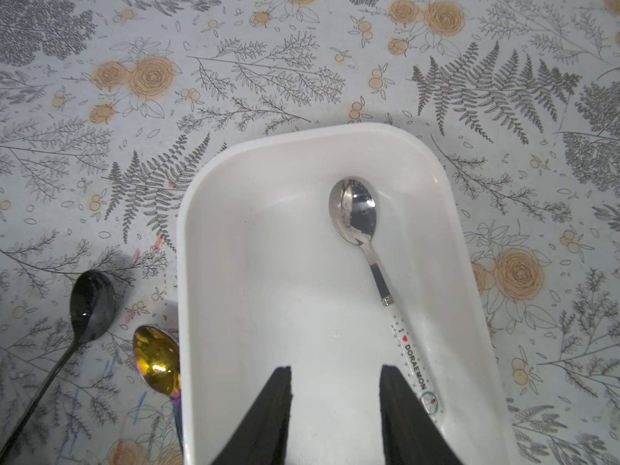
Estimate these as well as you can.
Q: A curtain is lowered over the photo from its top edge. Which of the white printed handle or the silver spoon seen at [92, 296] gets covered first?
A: the silver spoon
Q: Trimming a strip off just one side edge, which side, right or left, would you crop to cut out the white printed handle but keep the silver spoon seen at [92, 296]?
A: right
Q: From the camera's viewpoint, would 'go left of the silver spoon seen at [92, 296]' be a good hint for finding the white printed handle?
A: no
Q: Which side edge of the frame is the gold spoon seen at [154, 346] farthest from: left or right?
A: right
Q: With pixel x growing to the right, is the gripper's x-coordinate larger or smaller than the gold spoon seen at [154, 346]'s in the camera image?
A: larger
